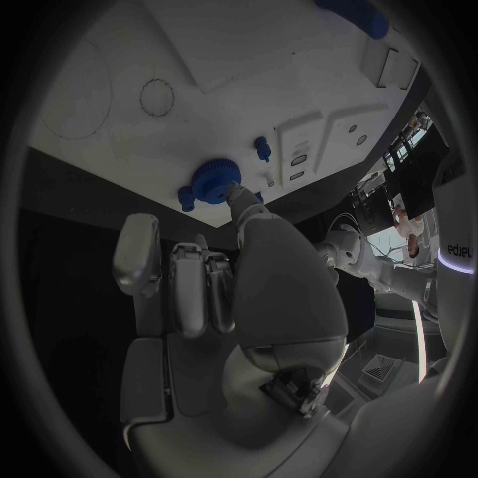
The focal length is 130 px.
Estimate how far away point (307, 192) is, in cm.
29.9
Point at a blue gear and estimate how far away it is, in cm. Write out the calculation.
Location: (211, 179)
Edges: (199, 198), (232, 161)
Size in pixels = √((232 - 199)² + (198 - 161)²) = 50 px
Actual size ≈ 5.1 cm
Distance from the camera = focal length × actual size / size in pixels = 130 × 5.1 / 50 = 13.3 cm
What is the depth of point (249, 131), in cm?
11.0
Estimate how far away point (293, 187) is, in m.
0.249
